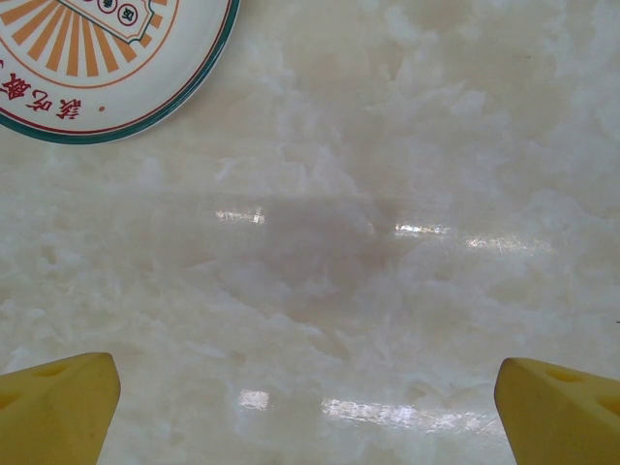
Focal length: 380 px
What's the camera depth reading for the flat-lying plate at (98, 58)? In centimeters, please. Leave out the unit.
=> 23.1
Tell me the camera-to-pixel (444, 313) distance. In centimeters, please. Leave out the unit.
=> 24.2
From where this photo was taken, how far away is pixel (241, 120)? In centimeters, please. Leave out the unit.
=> 23.6
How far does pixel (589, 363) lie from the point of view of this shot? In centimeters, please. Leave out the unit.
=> 23.9
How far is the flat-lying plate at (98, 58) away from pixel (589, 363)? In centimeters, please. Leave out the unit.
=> 36.1
